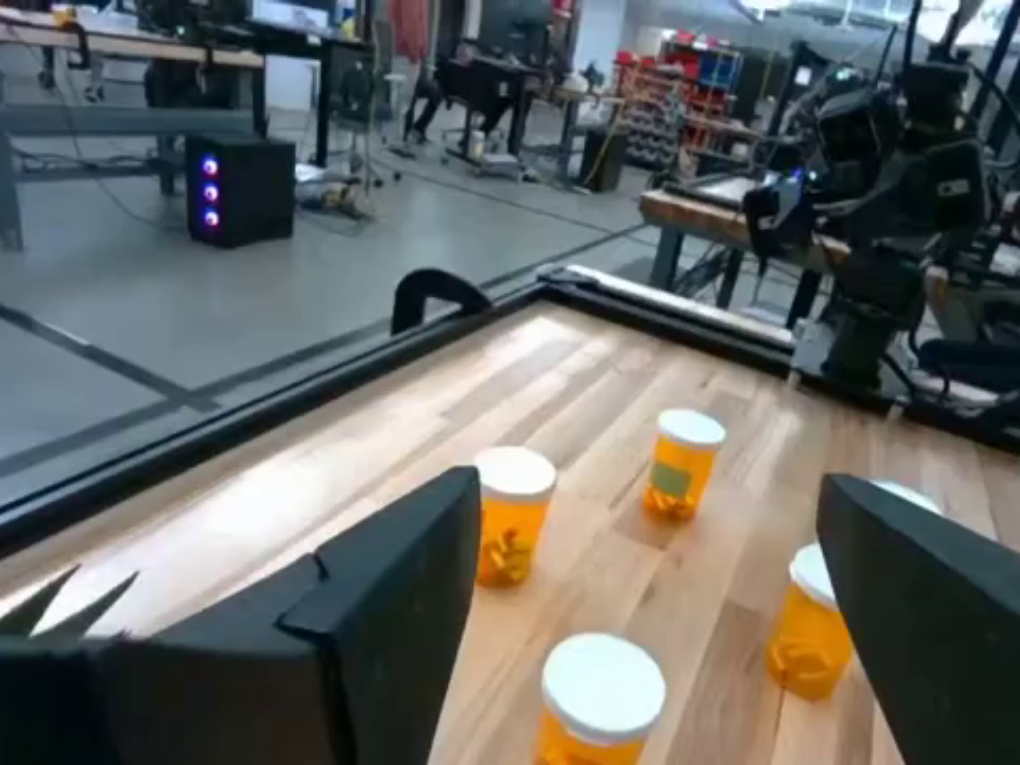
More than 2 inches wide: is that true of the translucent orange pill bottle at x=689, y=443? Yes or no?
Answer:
no
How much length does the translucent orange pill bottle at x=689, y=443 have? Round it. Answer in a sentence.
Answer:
The length of the translucent orange pill bottle at x=689, y=443 is about 3 inches.
